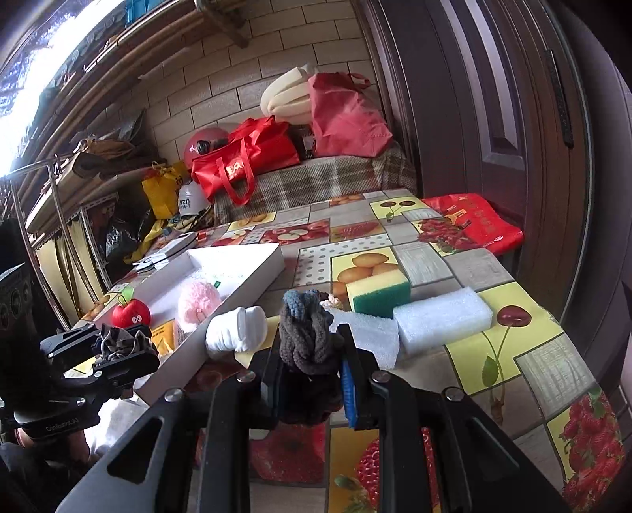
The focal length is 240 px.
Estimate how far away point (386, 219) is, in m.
0.485
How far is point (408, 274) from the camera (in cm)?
29.7
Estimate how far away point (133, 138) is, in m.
0.913
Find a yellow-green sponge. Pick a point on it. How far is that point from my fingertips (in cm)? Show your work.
Where the fingertips would meet: at (315, 334), depth ~ 12.9 cm
Yellow-green sponge: at (378, 294), depth ~ 22.3 cm
Ahead = object depth - fingertip depth = 22.3 - 12.9 = 9.4 cm
Right of the fingertips ~ 6.0 cm
Down from the fingertips ~ -1.0 cm
Straight-line distance = sqrt(ahead**2 + right**2 + down**2) = sqrt(9.4**2 + 6.0**2 + (-1.0)**2) = 11.2 cm
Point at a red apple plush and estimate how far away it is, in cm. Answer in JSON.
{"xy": [130, 312], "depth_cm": 28.9}
